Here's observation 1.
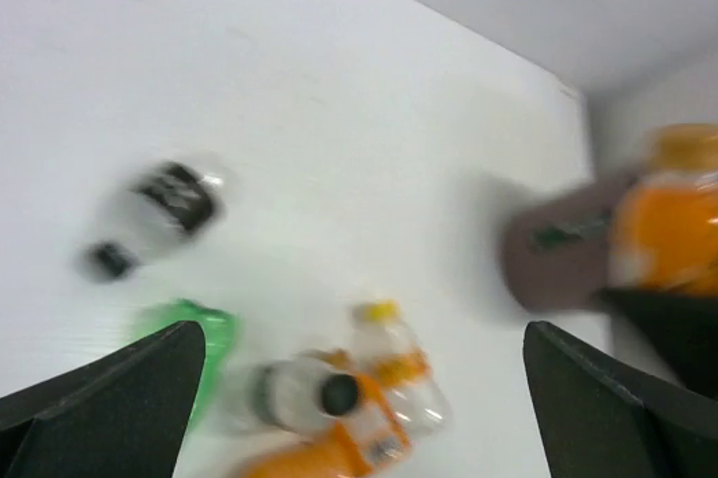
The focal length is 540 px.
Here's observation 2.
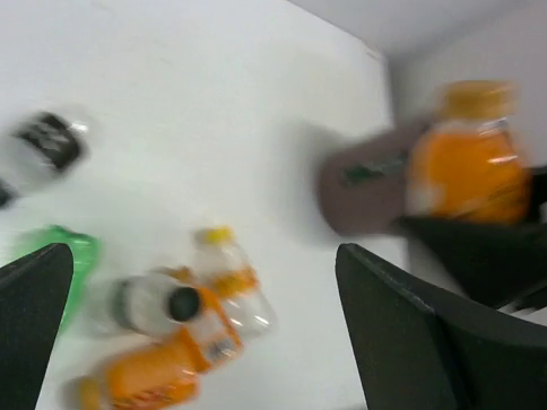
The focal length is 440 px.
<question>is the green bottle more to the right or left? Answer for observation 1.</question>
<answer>left</answer>
